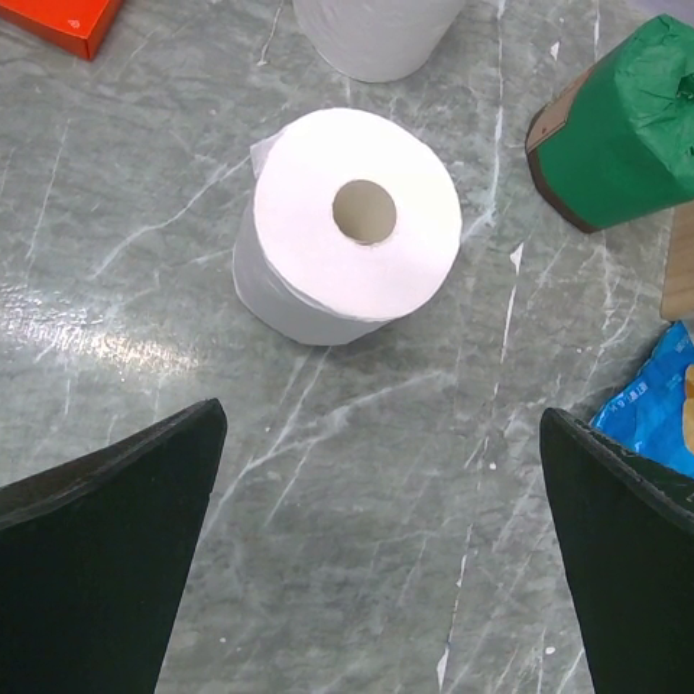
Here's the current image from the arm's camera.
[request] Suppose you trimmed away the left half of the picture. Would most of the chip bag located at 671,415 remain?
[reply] Yes.
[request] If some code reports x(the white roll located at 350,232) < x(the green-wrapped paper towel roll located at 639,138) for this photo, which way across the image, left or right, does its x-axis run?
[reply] Right.
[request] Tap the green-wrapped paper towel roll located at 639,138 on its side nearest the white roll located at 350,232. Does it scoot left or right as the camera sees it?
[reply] Right.
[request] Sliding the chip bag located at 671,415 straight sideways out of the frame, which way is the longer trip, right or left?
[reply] Left.
